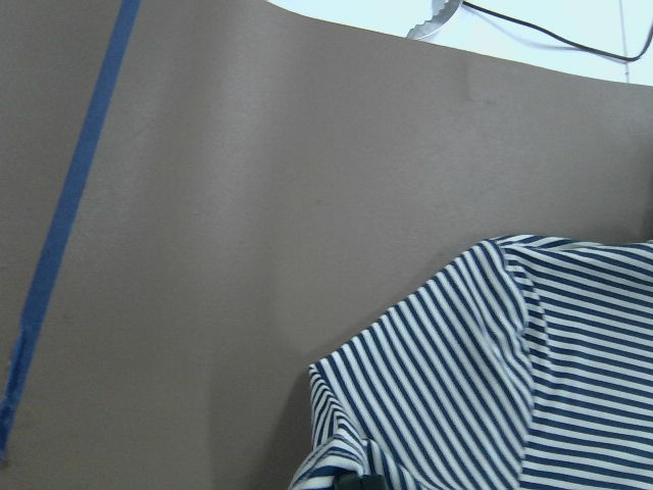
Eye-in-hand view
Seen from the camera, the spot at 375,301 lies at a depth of 0.24 meters.
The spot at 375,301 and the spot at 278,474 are 0.09 meters apart.
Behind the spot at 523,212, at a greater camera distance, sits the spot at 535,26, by 0.18 meters.
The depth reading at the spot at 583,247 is 0.27 meters.
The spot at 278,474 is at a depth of 0.21 meters.
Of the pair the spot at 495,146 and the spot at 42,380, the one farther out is the spot at 495,146.
